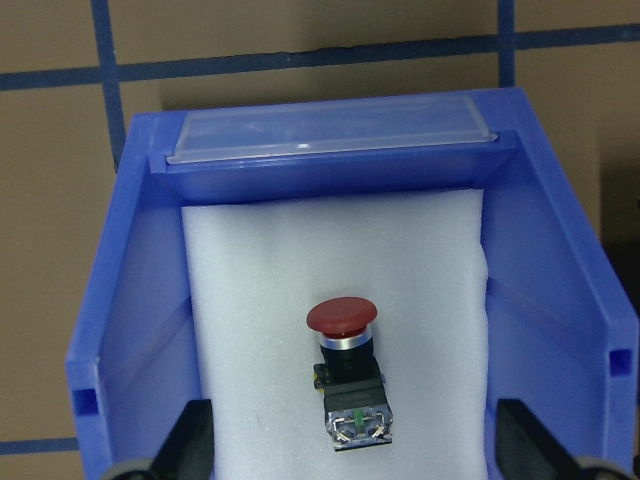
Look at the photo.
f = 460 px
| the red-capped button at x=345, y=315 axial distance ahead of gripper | 3.5 inches |
